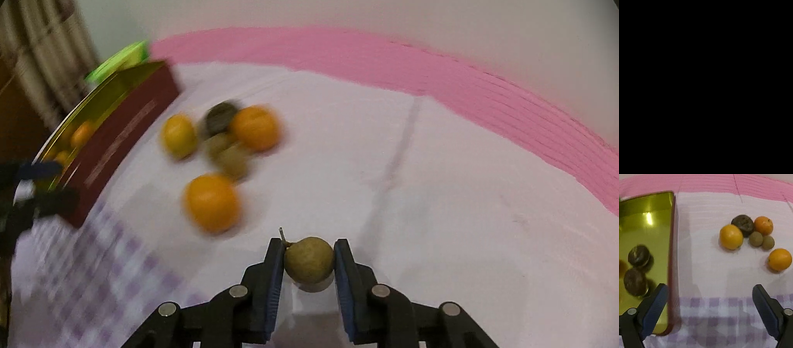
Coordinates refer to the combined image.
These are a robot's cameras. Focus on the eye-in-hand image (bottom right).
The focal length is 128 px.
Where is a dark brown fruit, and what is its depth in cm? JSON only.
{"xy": [743, 225], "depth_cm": 21.4}
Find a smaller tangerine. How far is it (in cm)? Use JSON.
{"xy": [763, 225], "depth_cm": 21.0}
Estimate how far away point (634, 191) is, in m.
0.309
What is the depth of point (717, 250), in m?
0.209
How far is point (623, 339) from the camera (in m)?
0.043
